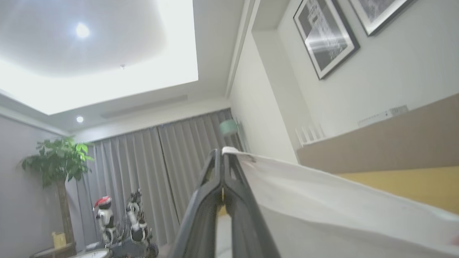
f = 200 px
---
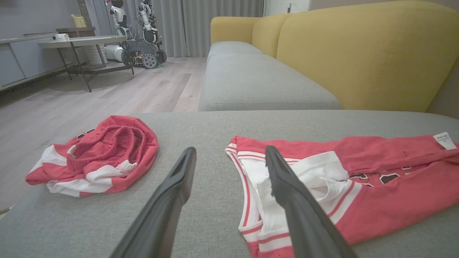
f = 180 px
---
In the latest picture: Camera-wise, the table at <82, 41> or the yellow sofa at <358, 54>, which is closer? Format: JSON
{"answer": "yellow sofa"}
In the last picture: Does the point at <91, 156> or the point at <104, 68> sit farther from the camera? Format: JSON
{"answer": "point at <104, 68>"}
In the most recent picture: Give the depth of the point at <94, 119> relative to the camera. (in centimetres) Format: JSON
{"answer_cm": 122}
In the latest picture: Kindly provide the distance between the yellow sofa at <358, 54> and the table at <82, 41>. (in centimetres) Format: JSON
{"answer_cm": 206}
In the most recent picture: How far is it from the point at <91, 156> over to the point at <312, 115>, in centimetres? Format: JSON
{"answer_cm": 48}
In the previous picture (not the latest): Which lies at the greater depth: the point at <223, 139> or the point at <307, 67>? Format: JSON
{"answer": "point at <223, 139>"}
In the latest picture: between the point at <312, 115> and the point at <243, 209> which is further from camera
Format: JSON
{"answer": "point at <312, 115>"}
